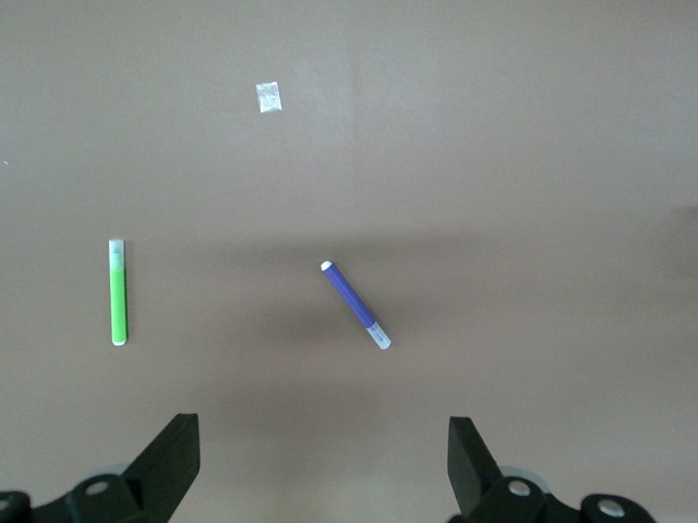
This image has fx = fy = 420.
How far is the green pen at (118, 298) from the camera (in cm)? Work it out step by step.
Real span ≈ 13.4 cm
Opposite edges: (116, 239), (120, 345)
Apparent span = √((120 - 116)² + (345 - 239)²) = 106 px
Distance from the camera = focal length × real span / apparent span = 420 × 13.4 / 106 = 53.1 cm
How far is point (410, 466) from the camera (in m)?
0.58
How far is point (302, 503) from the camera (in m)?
0.60
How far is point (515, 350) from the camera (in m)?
0.54
